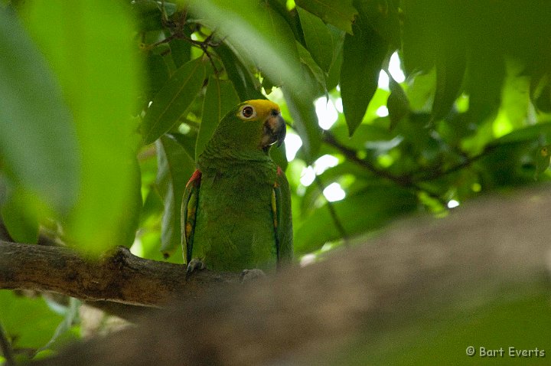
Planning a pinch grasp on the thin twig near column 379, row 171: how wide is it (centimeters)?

1.0 cm

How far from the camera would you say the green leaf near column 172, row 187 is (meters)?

1.206 m

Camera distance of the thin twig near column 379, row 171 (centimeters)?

136.9 cm

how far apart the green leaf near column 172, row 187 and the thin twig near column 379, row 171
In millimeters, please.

334 mm

